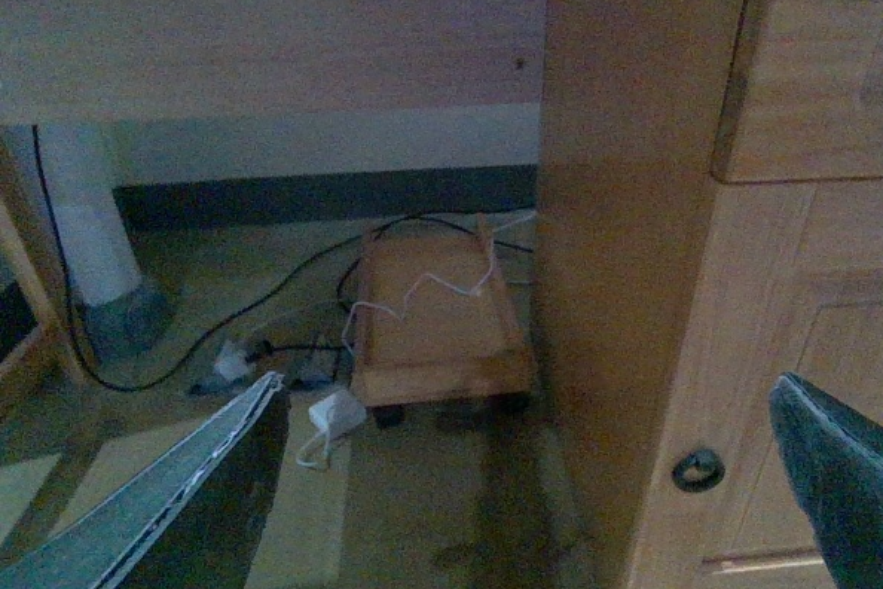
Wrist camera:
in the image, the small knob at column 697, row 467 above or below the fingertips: Below
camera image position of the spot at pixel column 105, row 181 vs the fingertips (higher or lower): Higher
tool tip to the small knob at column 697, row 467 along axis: 9.8 inches
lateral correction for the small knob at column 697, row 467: Right
